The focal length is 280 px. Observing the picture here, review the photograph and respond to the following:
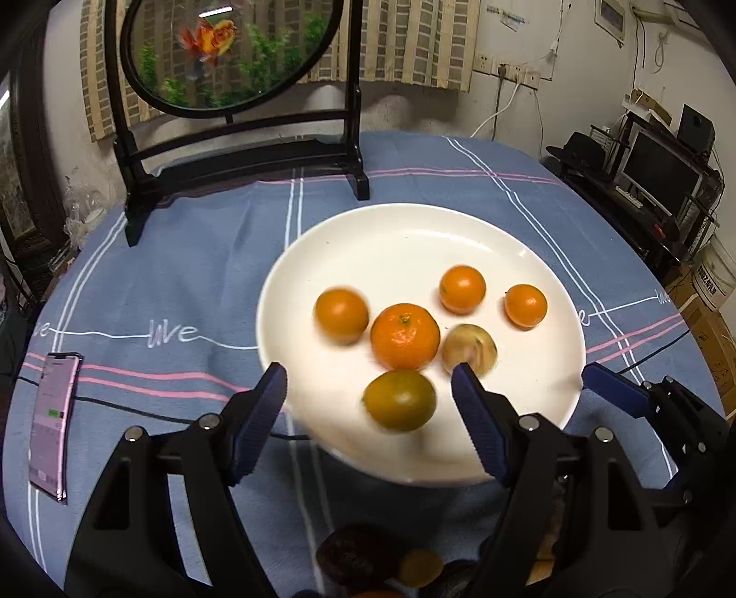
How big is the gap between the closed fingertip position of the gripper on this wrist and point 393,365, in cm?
4.5

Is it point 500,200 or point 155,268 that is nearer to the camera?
point 155,268

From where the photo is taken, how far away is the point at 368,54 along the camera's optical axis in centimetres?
64.5

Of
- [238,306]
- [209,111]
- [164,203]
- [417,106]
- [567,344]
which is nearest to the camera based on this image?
[567,344]

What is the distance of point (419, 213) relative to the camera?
0.277 meters

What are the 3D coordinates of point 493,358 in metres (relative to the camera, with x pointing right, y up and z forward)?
(0.082, -0.043, 0.168)

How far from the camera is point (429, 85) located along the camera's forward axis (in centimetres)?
70.0

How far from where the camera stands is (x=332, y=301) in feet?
0.577

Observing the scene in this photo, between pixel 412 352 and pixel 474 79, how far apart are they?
111.4cm

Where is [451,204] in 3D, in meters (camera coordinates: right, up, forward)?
(0.107, 0.112, 0.340)

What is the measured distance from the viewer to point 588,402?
0.166 metres

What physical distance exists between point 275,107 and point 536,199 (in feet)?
2.874

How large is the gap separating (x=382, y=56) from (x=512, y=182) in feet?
2.209

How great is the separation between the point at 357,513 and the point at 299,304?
15.3 centimetres

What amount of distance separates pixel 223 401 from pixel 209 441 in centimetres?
11.1

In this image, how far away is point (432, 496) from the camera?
134 mm

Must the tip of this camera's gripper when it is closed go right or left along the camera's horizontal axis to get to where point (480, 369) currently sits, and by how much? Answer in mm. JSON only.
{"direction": "right", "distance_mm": 72}

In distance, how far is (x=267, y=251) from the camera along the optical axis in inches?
10.73

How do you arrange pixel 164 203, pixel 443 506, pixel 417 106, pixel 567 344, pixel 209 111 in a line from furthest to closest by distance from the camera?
pixel 417 106, pixel 164 203, pixel 209 111, pixel 567 344, pixel 443 506

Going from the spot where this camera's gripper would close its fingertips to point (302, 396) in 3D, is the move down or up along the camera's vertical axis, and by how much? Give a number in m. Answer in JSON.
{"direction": "down", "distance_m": 0.027}

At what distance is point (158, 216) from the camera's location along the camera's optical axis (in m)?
0.322

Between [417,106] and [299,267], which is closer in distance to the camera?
[299,267]

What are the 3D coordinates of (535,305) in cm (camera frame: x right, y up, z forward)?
(13.3, -1.1, 19.6)

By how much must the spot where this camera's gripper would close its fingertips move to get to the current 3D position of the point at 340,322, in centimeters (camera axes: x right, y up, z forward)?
(-1.7, 1.6, 4.3)

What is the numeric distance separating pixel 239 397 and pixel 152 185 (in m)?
0.409

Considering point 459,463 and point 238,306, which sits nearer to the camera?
point 459,463

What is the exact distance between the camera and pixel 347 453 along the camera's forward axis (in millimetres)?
127
